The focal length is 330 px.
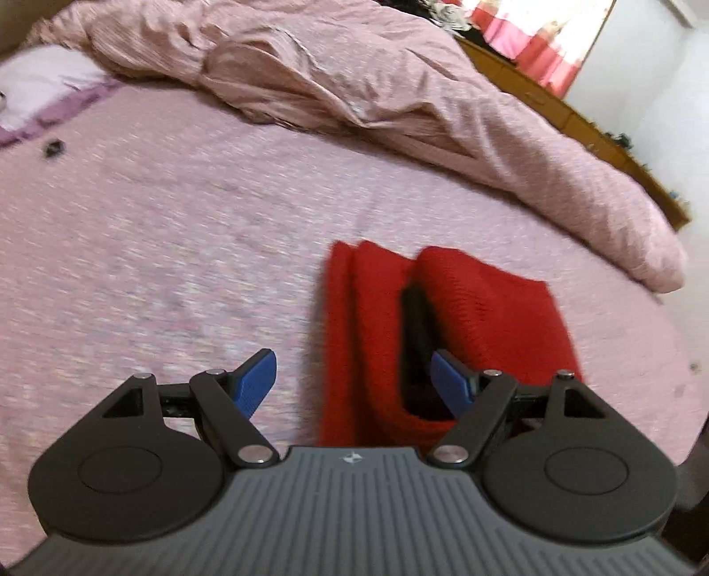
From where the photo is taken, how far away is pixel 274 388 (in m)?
0.218

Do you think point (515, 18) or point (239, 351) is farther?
point (515, 18)

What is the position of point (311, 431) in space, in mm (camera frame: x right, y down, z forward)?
(-29, 103, 206)

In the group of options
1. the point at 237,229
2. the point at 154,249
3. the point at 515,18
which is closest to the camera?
the point at 154,249

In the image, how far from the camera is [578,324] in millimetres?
421

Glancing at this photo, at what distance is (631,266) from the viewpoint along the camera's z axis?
2.085 ft

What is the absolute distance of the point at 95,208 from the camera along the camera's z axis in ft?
0.844

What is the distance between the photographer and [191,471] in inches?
1.99

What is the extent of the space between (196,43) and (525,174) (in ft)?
2.274

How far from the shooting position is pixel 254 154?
1.366ft

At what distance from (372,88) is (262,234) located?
35.9 centimetres

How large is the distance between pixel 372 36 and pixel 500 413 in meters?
0.685

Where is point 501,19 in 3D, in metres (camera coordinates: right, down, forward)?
(1.108, -1.946, 1.741)

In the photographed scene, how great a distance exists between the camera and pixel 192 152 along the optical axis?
376 mm

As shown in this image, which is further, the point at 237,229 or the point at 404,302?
the point at 237,229

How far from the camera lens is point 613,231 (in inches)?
23.10

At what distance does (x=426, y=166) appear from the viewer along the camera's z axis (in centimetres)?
57.0

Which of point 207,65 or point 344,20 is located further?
point 344,20

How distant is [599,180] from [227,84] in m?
0.786

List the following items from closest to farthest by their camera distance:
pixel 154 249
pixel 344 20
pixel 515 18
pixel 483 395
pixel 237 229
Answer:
1. pixel 483 395
2. pixel 154 249
3. pixel 237 229
4. pixel 344 20
5. pixel 515 18

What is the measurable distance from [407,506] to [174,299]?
24.1 cm

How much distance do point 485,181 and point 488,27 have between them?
7.426 ft

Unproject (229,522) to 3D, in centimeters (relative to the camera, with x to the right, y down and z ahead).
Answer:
(-2.0, 4.0, 4.0)
